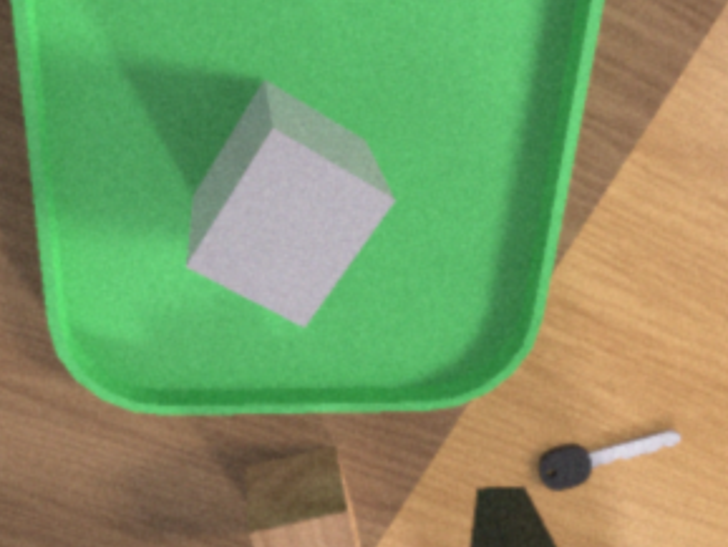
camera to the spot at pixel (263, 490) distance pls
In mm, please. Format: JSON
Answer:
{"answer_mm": 262}
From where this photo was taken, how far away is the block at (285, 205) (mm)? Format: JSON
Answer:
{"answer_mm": 183}
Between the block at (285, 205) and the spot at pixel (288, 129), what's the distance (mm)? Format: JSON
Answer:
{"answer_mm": 17}
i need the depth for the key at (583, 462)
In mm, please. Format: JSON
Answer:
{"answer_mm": 292}
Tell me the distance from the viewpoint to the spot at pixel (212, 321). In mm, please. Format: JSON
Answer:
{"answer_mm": 244}
